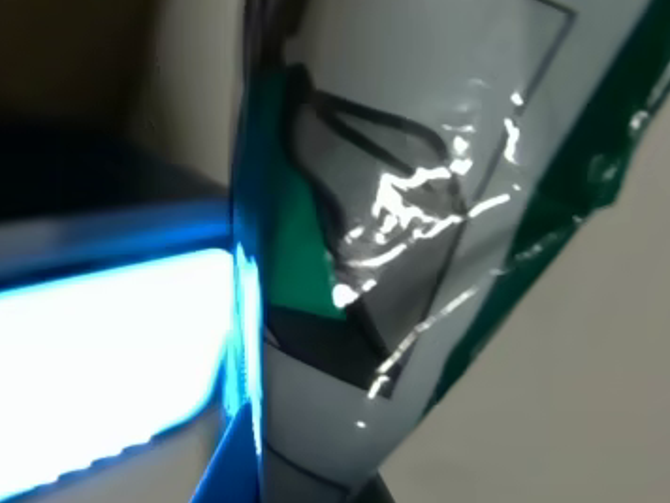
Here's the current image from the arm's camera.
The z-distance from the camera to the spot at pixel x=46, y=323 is 5.1 in.
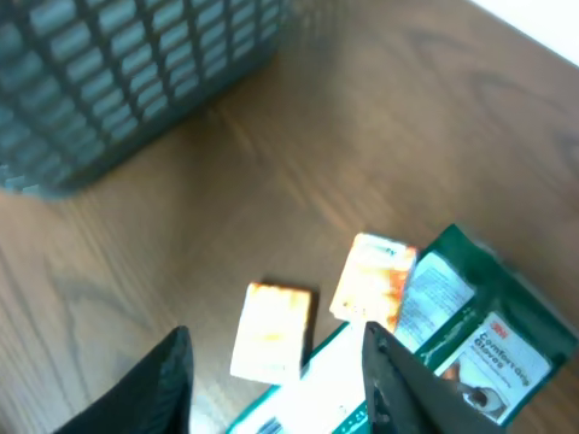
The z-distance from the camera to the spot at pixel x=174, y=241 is 14.5 in.
